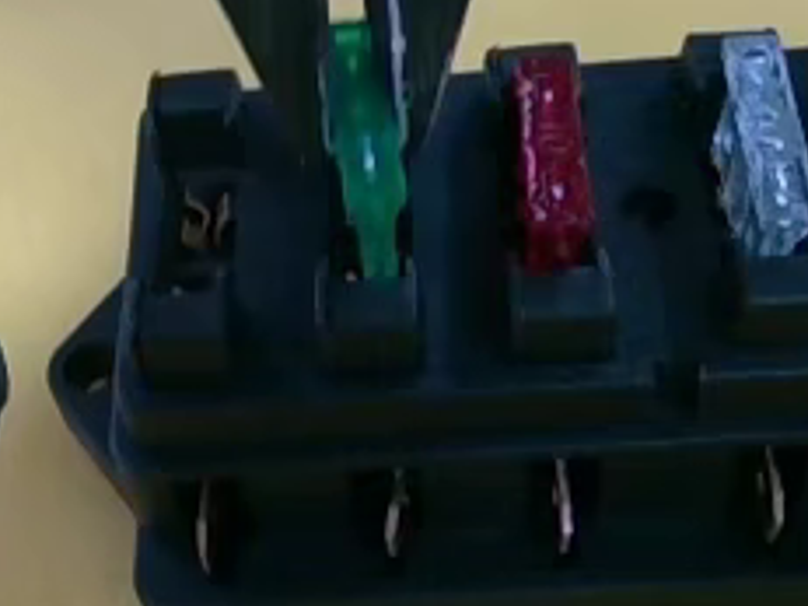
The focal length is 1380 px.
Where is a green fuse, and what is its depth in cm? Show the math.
Pixel: (355, 110)
Opposite edges: (336, 27), (398, 275)
Size in pixels = √((398 - 336)² + (275 - 27)²) = 256 px
Physical size ≈ 2.1 cm
Distance from the camera = focal length × physical size / size in pixels = 1380 × 2.1 / 256 = 11.3 cm
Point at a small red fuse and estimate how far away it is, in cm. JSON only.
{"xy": [543, 82], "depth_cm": 12.4}
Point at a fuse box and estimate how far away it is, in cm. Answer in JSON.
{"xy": [582, 373], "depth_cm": 11.3}
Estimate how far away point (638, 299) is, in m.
0.118
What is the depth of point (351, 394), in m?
0.113
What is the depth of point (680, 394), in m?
0.115
